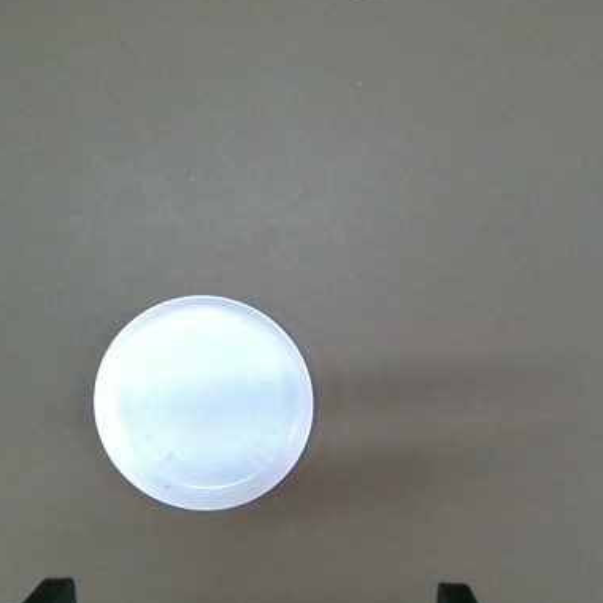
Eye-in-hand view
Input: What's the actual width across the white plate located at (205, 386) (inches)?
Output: 7.2 inches
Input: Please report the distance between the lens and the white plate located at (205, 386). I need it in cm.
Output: 53.5 centimeters
